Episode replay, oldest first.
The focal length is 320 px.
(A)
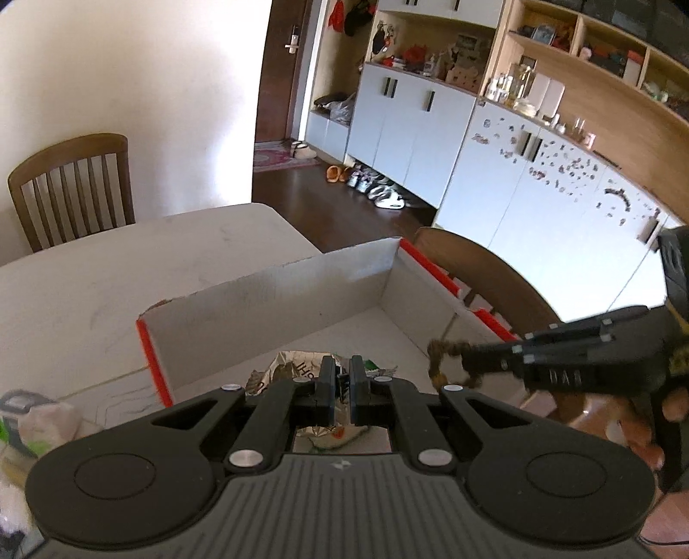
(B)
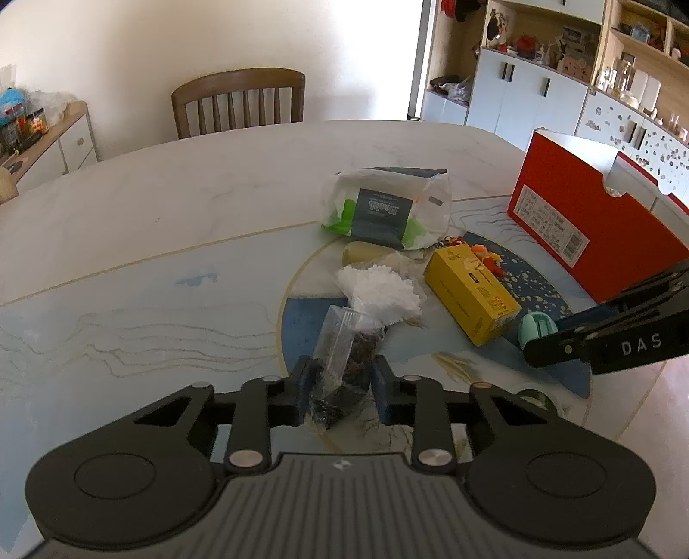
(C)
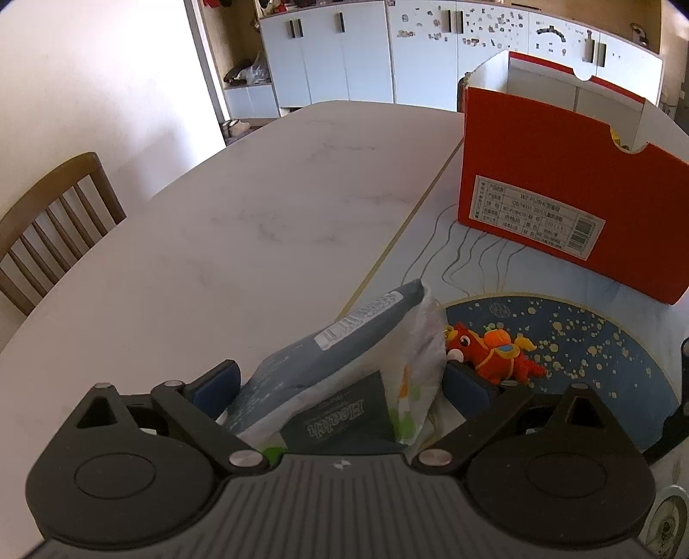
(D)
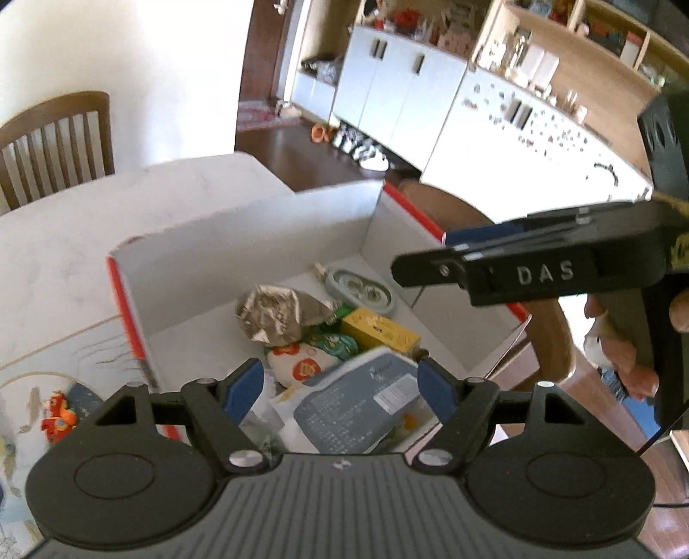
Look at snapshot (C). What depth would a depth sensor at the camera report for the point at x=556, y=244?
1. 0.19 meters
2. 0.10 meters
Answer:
1. 0.19 meters
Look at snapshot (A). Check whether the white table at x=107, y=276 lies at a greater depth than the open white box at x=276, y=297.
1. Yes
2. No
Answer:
1. Yes
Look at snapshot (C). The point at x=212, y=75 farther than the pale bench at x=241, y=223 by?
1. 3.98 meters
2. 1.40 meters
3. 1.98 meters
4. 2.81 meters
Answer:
3. 1.98 meters
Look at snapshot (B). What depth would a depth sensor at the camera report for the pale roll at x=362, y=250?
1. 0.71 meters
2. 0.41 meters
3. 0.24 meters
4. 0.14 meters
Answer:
3. 0.24 meters
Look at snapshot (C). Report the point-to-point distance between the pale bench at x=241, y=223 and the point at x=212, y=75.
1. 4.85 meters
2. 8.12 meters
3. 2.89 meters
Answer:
3. 2.89 meters
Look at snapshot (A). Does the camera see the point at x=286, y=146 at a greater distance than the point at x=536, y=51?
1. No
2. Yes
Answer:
2. Yes
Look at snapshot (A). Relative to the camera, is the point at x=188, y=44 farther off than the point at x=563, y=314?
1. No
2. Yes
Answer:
1. No
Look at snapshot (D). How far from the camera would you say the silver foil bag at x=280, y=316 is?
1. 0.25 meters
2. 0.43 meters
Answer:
1. 0.25 meters
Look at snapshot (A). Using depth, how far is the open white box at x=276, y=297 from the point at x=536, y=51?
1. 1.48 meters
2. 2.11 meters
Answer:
2. 2.11 meters
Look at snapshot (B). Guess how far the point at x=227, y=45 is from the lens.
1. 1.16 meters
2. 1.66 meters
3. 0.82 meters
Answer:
3. 0.82 meters
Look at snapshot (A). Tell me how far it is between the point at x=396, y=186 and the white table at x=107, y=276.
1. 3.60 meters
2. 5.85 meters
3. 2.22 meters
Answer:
3. 2.22 meters
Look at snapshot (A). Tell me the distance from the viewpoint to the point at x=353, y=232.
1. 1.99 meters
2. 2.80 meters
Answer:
1. 1.99 meters
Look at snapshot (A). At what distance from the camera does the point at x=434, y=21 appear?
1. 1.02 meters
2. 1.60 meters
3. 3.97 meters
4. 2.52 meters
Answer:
2. 1.60 meters
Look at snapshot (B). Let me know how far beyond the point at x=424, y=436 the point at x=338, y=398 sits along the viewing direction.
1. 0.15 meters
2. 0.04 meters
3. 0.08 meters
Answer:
3. 0.08 meters
